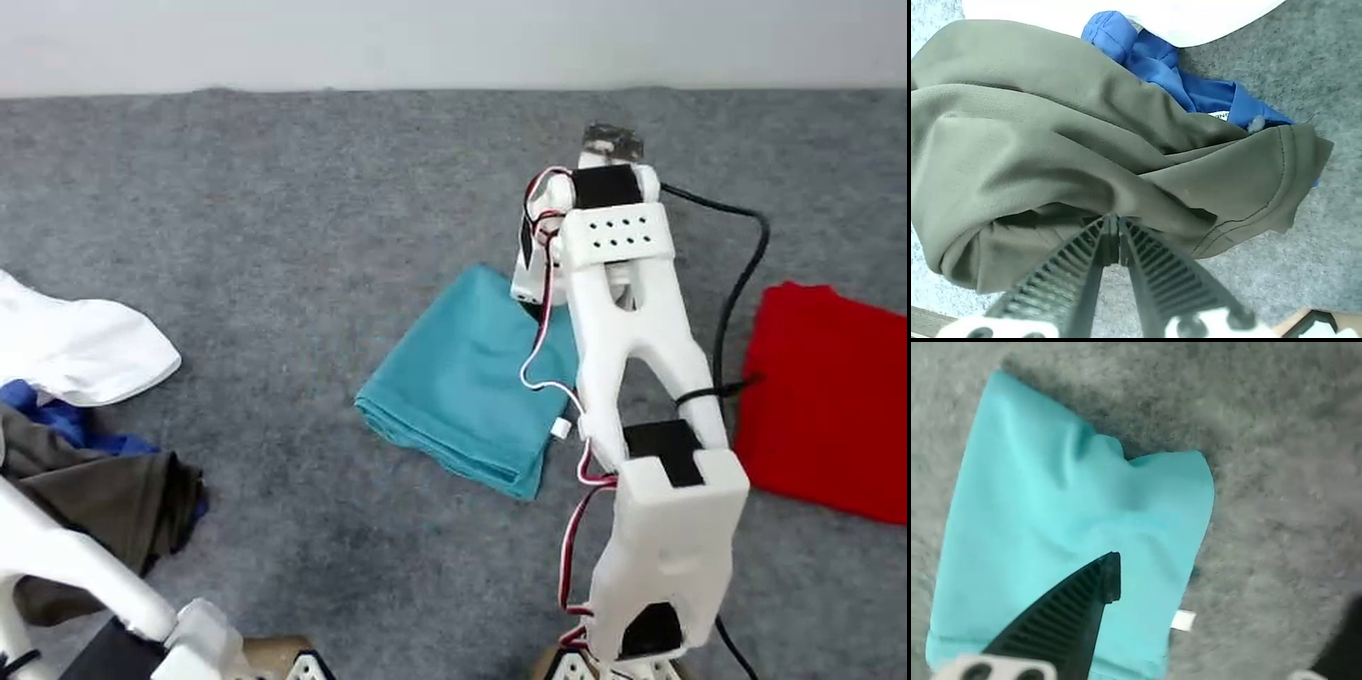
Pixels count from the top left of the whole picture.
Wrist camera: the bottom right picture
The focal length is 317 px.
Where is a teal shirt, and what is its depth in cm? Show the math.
Pixel: (1066, 518)
Edge pixels: (948, 516), (1188, 580)
Apparent span = √((1188 - 948)² + (580 - 516)²) = 248 px
Real span ≈ 14.2 cm
Depth = focal length · real span / apparent span = 317 · 14.2 / 248 = 18.2 cm
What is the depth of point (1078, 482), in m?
0.169
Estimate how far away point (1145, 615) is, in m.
0.197
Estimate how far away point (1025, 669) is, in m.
0.073
